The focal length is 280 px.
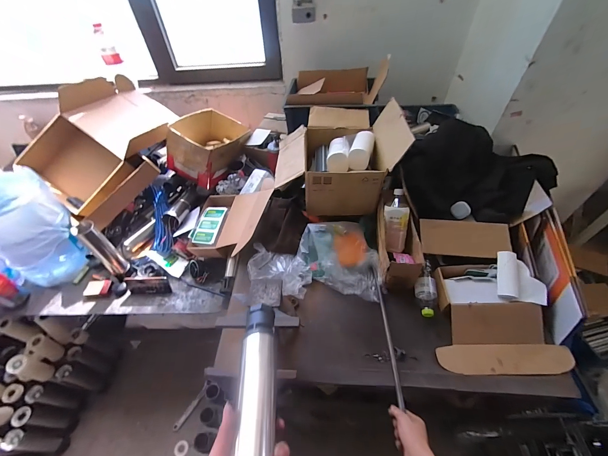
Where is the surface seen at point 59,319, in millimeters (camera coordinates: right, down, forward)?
(-1112, 416, 1254)

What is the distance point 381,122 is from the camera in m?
1.016

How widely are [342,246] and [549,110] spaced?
105.0cm

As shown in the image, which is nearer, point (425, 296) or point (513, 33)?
point (425, 296)

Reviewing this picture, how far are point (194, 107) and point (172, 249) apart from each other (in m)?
0.887

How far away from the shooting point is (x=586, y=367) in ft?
4.443

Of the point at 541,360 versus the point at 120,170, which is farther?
the point at 120,170

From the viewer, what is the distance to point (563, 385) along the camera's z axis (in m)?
0.717

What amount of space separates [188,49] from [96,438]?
6.630 feet

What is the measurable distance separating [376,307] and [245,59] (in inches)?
58.07

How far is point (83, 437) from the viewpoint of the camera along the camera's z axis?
4.304 ft

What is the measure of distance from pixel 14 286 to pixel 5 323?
320 millimetres

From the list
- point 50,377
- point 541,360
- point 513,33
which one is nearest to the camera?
point 541,360

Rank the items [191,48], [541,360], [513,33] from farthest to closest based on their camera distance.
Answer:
[191,48] > [513,33] > [541,360]

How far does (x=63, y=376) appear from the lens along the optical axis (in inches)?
48.91

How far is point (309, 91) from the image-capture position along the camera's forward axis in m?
1.330

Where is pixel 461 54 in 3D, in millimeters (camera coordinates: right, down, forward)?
(804, -883, 1406)

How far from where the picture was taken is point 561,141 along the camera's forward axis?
1240 mm

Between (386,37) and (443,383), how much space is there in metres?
1.474

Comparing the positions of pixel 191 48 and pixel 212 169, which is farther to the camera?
pixel 191 48

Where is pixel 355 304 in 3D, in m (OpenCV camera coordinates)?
(0.161, 0.239, 0.867)

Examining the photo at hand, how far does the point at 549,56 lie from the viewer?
3.154 ft

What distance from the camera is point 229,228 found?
105.6 centimetres
